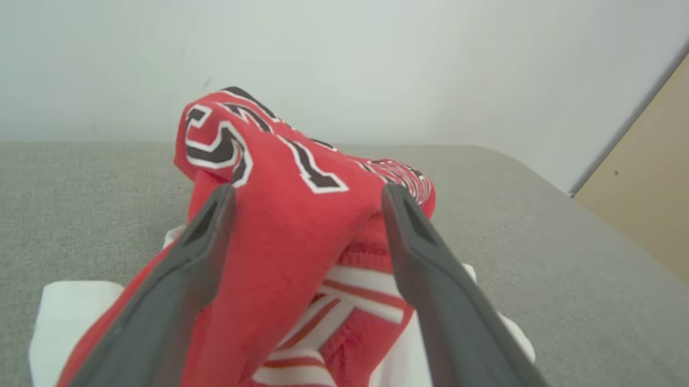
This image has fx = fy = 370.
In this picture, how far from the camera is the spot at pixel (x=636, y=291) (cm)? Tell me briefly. Estimated at 39.0 centimeters.
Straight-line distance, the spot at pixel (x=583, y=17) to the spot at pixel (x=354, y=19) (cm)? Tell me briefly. Estimated: 53.2 centimeters.
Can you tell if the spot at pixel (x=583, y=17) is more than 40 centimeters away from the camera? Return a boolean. True
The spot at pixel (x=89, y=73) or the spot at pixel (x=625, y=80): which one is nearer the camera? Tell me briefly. The spot at pixel (x=89, y=73).
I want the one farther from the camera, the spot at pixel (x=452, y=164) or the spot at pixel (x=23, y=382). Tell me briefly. The spot at pixel (x=452, y=164), by depth.
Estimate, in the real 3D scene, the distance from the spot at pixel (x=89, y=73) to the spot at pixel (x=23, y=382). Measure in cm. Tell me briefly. ~34.9 centimeters
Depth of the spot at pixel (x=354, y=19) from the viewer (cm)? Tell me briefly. About 49.2 centimeters.
